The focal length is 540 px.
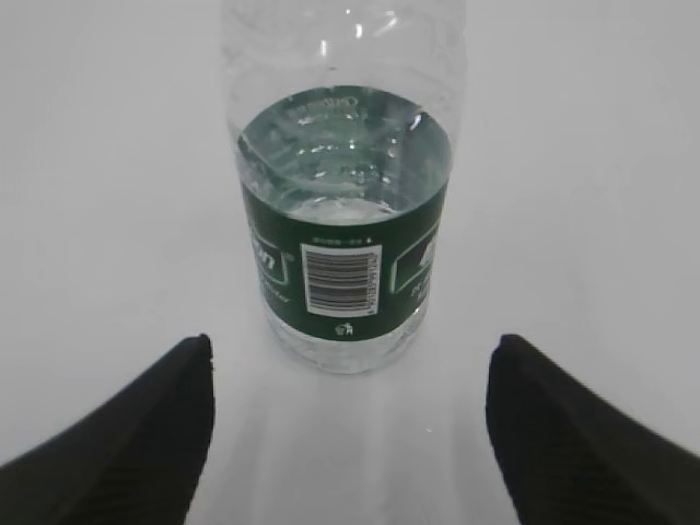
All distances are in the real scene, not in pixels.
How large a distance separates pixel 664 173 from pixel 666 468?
234 millimetres

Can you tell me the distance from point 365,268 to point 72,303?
5.28 inches

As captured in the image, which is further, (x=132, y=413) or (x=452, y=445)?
(x=452, y=445)

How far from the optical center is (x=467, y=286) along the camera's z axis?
0.716 ft

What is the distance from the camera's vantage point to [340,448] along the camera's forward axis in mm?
173

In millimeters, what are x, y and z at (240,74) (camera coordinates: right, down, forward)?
(-69, -104, 332)

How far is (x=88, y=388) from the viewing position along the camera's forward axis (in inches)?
7.41

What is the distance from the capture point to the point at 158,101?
12.30 inches

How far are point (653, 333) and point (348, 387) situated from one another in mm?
116

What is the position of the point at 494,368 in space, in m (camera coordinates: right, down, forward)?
(0.030, 0.027, 0.115)

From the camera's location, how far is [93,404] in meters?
0.18

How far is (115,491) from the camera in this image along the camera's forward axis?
73 millimetres

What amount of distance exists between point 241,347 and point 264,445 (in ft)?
0.13

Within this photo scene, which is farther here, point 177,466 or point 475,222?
point 475,222

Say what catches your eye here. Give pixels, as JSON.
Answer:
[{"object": "bottle", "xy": [341, 197]}]

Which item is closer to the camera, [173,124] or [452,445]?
[452,445]

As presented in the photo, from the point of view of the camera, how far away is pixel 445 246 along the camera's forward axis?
0.23m

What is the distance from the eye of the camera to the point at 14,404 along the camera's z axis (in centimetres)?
18.4
